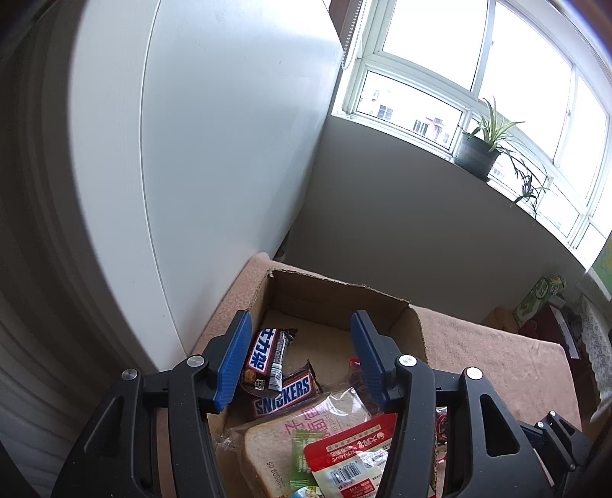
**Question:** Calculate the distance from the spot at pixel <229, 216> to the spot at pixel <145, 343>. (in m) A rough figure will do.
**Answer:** Around 0.14 m.

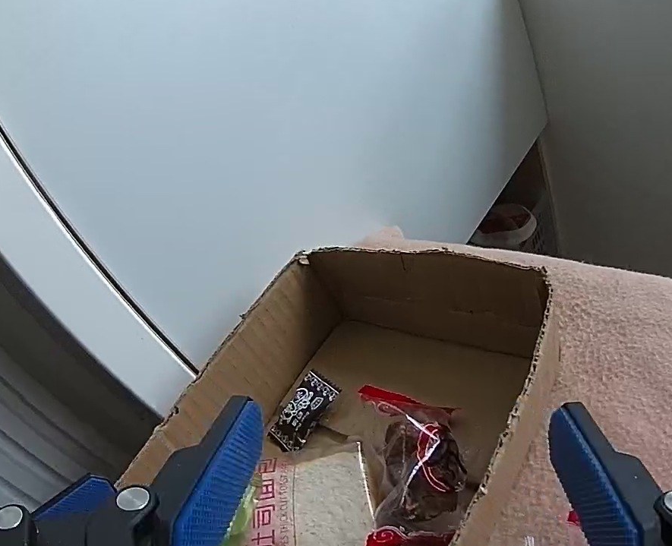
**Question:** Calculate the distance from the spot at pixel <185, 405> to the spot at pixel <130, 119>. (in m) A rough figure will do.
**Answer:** Around 0.17 m.

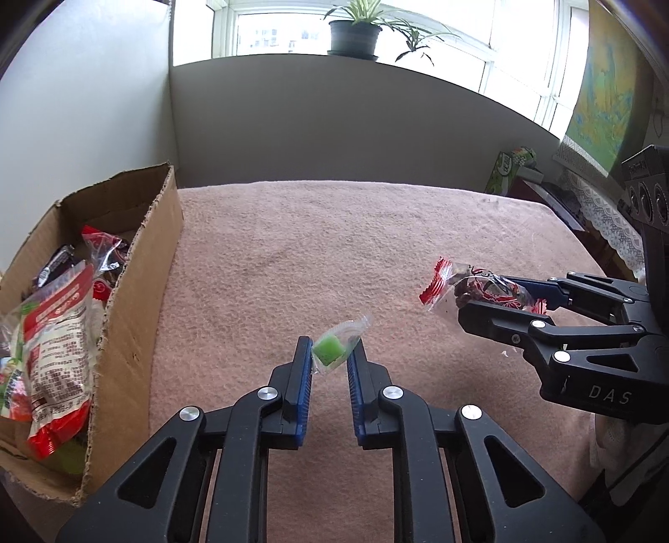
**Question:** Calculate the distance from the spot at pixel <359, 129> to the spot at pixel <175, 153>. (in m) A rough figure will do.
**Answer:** Around 0.54 m.

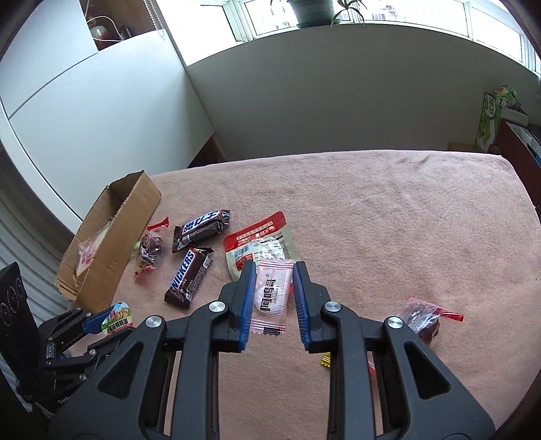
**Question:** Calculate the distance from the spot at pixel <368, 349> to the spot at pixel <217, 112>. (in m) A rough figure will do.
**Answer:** Around 0.86 m.

